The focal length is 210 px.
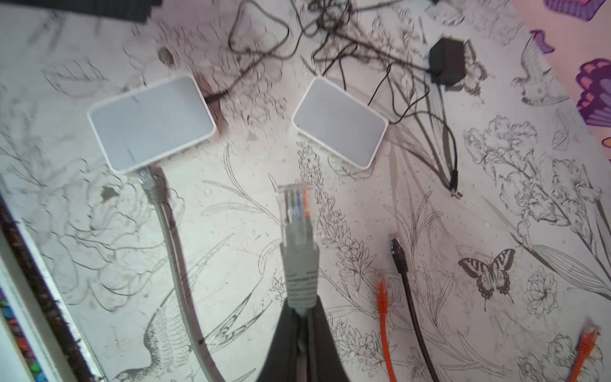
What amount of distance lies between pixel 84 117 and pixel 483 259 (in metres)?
0.496

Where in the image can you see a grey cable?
(172, 251)

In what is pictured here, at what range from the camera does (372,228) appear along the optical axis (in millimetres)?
262

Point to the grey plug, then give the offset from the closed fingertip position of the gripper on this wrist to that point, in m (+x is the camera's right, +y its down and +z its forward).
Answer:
(298, 218), offset (0.000, -0.040, -0.024)

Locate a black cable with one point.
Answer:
(408, 298)

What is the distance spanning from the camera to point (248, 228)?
0.777 ft

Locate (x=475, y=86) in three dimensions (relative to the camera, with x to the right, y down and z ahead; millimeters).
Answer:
(262, -139, 319)

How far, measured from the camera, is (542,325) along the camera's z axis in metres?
0.287

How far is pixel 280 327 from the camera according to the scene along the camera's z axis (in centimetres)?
7.4

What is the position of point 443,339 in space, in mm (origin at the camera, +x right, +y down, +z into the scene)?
(173, 173, 259)

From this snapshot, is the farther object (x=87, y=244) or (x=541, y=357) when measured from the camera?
(x=541, y=357)

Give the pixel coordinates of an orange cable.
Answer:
[383,317]

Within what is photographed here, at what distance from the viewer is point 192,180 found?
23.4 cm

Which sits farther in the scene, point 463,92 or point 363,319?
point 463,92

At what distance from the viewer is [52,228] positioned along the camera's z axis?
8.13 inches

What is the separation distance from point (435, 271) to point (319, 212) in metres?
0.164

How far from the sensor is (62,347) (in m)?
0.201

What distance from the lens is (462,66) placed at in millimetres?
286

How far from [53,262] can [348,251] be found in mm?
293

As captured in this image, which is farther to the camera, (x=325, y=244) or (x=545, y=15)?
(x=545, y=15)

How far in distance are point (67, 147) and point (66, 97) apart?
0.166 feet
